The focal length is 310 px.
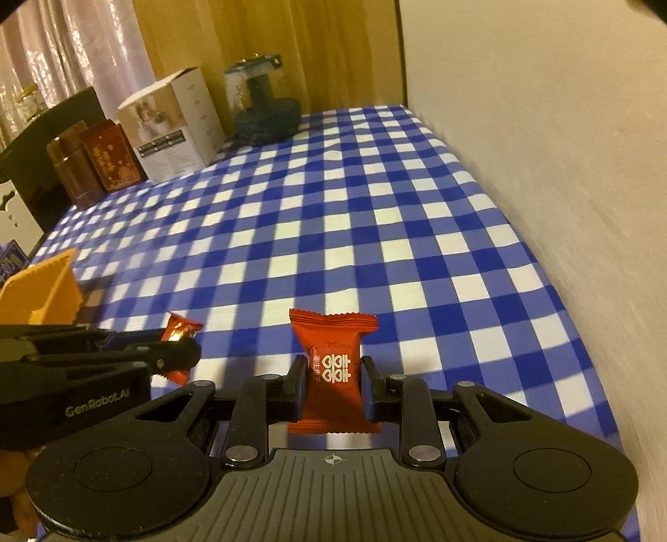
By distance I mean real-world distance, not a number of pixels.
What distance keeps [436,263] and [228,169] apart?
38.3cm

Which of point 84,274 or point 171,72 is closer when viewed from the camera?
point 84,274

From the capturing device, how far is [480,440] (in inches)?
2.26

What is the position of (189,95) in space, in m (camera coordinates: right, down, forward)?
(-0.255, -0.345, 0.435)

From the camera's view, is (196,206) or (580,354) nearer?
(580,354)

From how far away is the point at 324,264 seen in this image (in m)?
0.290

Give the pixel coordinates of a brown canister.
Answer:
[72, 166]

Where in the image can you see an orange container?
(45, 292)

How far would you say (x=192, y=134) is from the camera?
0.456m

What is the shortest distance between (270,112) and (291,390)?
51.0 centimetres

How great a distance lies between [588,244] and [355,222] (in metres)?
0.230

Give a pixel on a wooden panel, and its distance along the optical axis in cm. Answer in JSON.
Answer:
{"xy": [267, 42], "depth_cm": 45.4}

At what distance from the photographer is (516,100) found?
218mm

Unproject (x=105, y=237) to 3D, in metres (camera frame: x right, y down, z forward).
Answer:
(-0.392, -0.088, 0.430)

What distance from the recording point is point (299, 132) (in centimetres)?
53.1

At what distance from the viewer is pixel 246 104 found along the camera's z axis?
1.488 ft

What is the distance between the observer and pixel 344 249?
29.9 cm

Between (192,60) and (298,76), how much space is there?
0.735ft

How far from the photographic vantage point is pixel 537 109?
19.1 centimetres

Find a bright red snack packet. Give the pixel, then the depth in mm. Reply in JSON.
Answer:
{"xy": [331, 370], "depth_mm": 131}

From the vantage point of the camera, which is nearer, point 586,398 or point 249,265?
point 586,398
